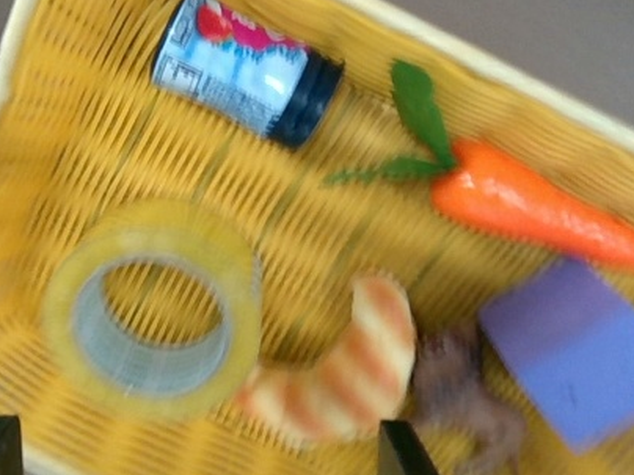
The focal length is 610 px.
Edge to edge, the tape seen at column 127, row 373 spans 108 millimeters.
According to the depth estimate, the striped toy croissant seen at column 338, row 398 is 337 millimeters from the camera.
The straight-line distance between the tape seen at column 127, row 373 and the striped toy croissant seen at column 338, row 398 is 117 millimeters.
